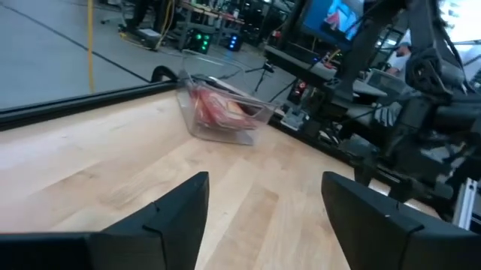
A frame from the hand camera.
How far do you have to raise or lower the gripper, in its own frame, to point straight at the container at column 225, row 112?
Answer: 6.8 centimetres down
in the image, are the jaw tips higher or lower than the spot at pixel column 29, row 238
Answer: Higher
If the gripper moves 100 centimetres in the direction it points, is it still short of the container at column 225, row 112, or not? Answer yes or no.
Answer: No
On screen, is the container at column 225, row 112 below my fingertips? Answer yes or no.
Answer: No
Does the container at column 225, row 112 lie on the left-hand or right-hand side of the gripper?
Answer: Left
